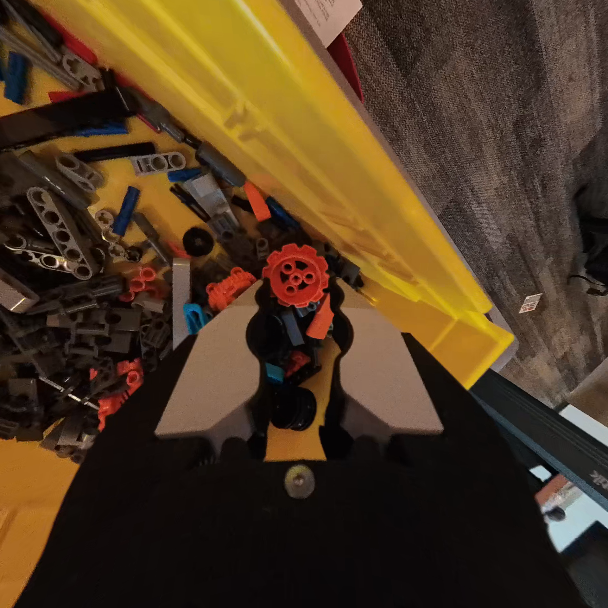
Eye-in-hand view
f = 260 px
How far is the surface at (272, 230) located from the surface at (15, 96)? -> About 11.1 cm apart.
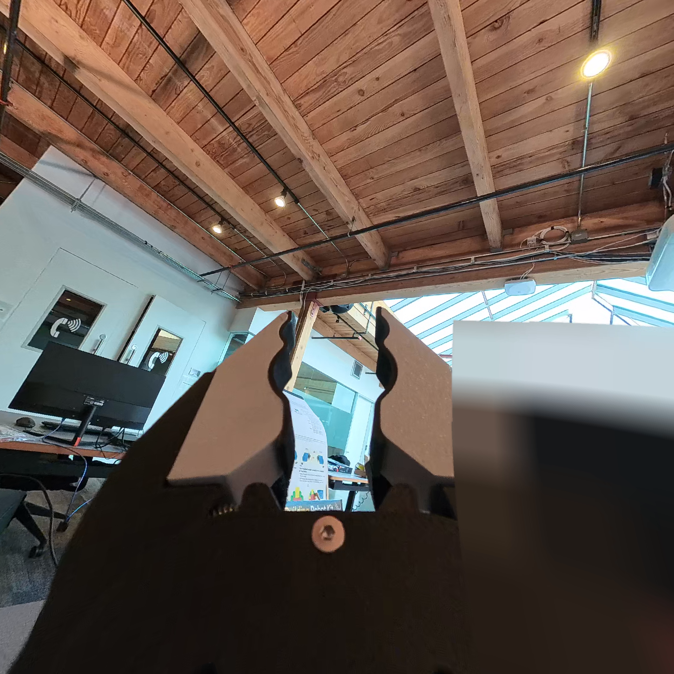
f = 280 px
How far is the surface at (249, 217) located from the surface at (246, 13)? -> About 173.7 cm apart.
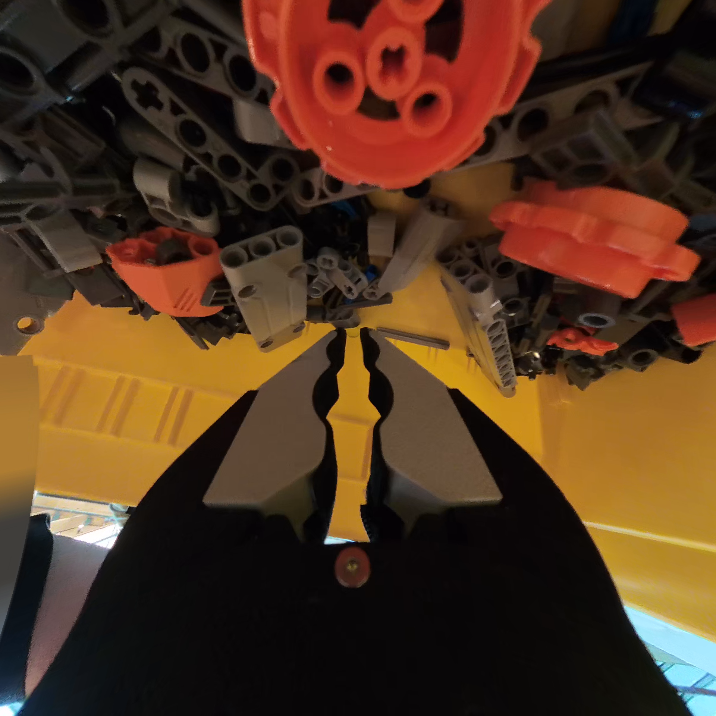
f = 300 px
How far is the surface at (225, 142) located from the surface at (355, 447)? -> About 12.4 cm apart.
